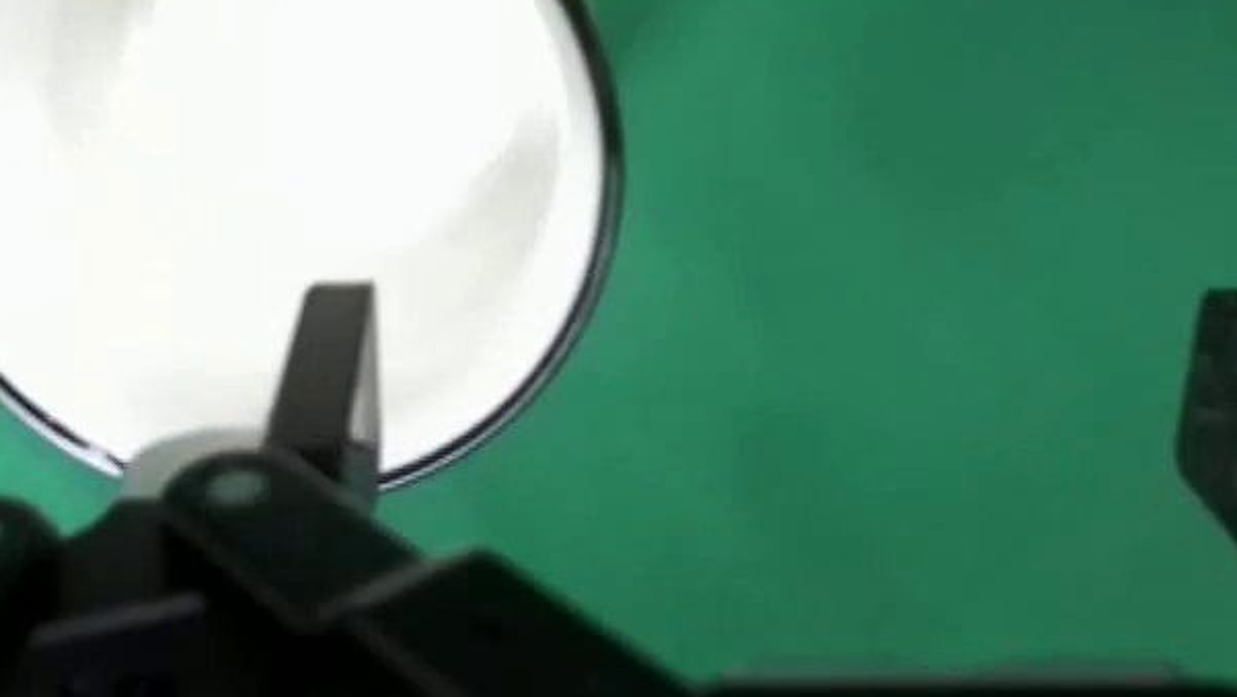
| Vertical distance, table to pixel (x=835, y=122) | 0 mm |
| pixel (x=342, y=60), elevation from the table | 28 mm |
